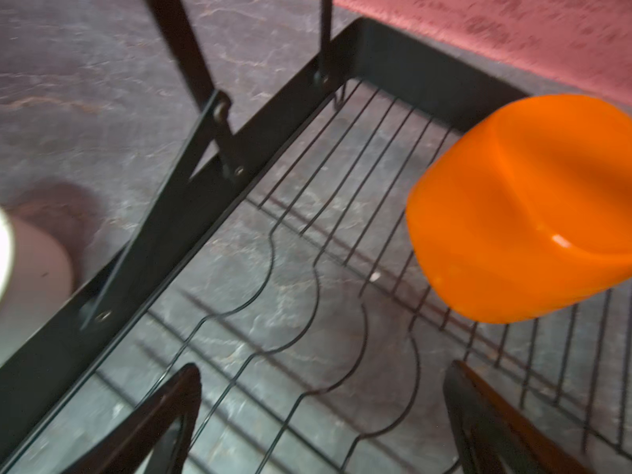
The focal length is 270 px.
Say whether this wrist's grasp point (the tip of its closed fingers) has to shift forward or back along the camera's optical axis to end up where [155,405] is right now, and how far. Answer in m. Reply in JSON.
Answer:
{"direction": "back", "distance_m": 0.018}

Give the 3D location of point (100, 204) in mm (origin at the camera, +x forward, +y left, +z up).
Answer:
(215, 172, 25)

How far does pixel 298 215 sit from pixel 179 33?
0.455ft

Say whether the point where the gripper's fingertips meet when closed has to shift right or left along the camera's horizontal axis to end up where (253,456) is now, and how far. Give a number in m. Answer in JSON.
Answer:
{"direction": "left", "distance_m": 0.036}

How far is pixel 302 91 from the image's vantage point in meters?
0.187

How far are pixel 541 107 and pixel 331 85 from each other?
140 millimetres

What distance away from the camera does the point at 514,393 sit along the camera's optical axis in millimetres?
174

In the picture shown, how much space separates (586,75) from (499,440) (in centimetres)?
41.1

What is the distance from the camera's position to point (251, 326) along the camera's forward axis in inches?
7.25

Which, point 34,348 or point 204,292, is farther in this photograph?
point 204,292

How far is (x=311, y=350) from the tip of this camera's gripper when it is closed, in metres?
0.087

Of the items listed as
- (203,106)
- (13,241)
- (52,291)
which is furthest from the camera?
(52,291)

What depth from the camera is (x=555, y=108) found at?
0.129m

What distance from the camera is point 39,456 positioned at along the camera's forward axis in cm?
15.6

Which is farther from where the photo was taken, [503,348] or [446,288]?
[503,348]

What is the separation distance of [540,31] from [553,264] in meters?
0.314

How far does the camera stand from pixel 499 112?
5.06 inches

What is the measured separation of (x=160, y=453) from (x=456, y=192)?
0.520ft

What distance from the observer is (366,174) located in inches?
9.08

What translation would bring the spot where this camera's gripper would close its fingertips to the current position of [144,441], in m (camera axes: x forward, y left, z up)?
(-0.025, 0.044, -0.001)

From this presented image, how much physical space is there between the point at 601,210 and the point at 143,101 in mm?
341

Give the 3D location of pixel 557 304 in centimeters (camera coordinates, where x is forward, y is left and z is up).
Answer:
(13.5, -12.3, -3.2)

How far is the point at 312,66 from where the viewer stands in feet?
0.597

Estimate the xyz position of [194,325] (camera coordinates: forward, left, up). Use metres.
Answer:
(0.183, 0.082, -0.056)

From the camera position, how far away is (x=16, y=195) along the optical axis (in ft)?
0.705

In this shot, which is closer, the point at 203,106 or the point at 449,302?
the point at 203,106

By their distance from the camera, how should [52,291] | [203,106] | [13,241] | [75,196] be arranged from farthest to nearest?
1. [75,196]
2. [52,291]
3. [13,241]
4. [203,106]
